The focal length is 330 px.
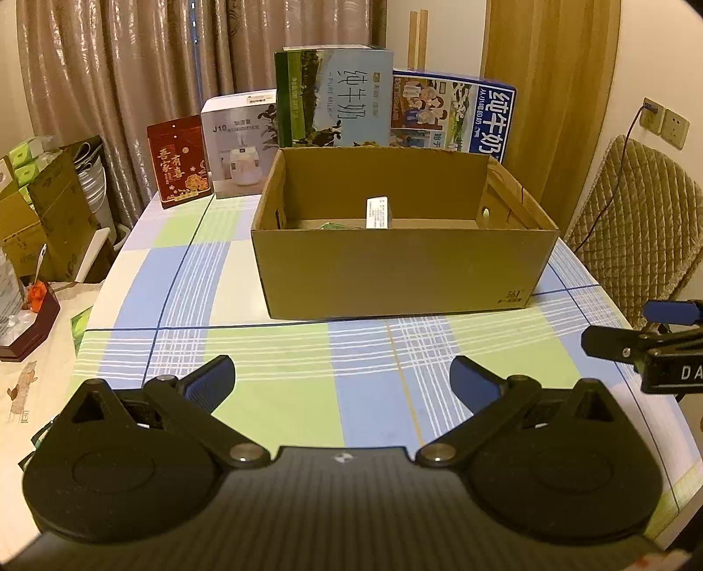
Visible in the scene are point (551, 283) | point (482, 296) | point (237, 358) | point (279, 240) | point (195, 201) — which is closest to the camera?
point (279, 240)

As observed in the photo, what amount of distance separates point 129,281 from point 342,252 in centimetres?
34.6

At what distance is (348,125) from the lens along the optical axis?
1.788 ft

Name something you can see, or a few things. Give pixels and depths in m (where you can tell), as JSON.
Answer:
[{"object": "quilted chair", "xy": [632, 224]}, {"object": "flat green packet", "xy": [331, 225]}, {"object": "blue milk box", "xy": [452, 117], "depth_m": 0.584}, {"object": "open cardboard box", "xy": [400, 272], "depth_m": 0.338}, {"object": "green milk carton box", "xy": [334, 97], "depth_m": 0.502}, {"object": "red packet", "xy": [179, 160], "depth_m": 0.527}]

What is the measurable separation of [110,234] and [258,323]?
1465 mm

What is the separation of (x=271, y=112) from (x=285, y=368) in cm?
41.9

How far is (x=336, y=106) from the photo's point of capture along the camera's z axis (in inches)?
20.28

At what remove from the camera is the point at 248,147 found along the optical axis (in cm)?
53.7

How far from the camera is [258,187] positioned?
0.598 m

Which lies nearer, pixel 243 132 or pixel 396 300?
pixel 396 300

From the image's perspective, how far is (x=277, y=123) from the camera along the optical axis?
1.695 ft

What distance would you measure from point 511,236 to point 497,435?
294 millimetres

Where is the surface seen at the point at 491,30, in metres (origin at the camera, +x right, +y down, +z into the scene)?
(0.334, -0.562, 0.524)

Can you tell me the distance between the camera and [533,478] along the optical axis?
4.5cm

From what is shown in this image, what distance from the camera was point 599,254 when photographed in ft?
2.524

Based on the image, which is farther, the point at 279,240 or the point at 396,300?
the point at 396,300

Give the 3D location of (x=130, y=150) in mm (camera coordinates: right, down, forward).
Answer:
(-1034, -620, 1254)

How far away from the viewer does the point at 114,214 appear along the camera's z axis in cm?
140.2
